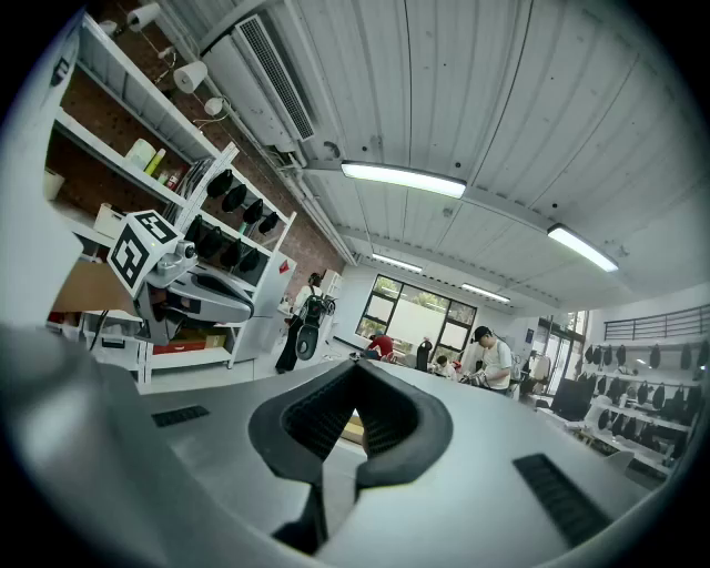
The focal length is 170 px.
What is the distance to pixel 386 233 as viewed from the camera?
3588mm

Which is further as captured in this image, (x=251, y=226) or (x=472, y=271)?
(x=472, y=271)

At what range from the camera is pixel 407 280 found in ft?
17.995

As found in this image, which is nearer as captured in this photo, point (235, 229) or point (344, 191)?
point (235, 229)

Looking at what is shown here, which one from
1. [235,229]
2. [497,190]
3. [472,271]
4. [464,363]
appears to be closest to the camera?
[497,190]

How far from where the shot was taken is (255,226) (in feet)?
7.089

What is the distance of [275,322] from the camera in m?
2.497

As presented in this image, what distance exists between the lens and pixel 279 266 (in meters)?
2.077

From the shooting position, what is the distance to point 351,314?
216.10 inches

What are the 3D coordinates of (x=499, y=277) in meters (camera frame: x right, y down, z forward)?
(3.158, -0.013, 3.024)

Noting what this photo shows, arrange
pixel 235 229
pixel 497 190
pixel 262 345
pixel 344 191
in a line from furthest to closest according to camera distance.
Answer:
pixel 344 191 → pixel 262 345 → pixel 235 229 → pixel 497 190

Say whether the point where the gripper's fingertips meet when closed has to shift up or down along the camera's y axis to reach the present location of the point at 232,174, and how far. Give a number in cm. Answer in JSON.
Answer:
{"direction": "up", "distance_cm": 89.2}

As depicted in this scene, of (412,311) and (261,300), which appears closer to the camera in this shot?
(261,300)

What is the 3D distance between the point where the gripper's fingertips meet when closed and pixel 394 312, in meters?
5.597

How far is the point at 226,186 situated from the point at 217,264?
121.2 cm

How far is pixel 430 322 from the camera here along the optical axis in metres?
5.177

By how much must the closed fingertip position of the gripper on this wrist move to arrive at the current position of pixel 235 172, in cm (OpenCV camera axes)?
(-98.1, -92.7, 96.5)

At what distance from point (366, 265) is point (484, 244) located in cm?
380.0

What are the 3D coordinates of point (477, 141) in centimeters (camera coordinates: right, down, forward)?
(108.6, -122.4, 104.5)

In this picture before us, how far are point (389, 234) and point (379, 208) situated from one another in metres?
0.888

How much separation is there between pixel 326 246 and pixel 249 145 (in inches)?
116.91

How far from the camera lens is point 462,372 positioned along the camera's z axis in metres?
4.342

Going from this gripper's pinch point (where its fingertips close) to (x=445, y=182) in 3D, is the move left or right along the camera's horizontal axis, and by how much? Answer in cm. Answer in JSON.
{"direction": "right", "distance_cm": 80.7}

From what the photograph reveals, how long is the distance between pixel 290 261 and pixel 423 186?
1865 millimetres

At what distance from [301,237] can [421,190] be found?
7.826 feet

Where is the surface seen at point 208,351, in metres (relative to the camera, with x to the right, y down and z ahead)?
(-1.674, 0.824, 1.449)

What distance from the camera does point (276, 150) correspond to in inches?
71.21
